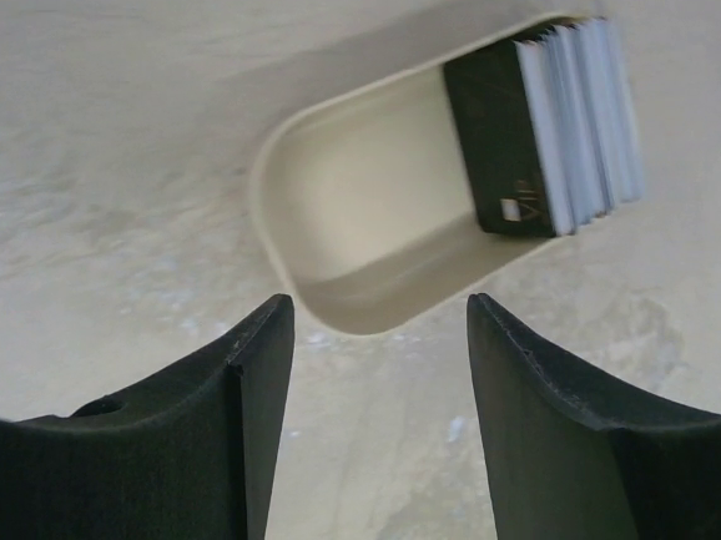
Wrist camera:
Starting from the middle of the photo, should the arm slide right or left to touch the cards near (545, 130)?
=> right
Would turning the camera left swing it away from or toward the cards near (545, 130)?
=> away from
